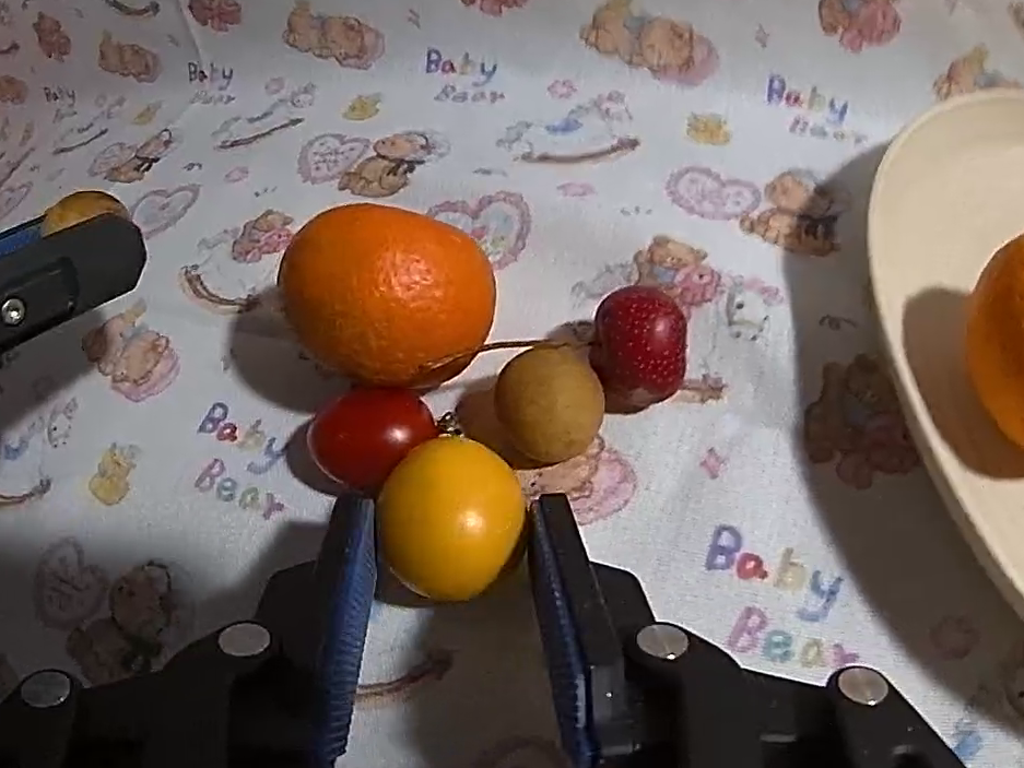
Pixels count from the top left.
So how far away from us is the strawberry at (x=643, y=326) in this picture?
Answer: Its depth is about 13.7cm.
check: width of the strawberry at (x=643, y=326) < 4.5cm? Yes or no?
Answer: yes
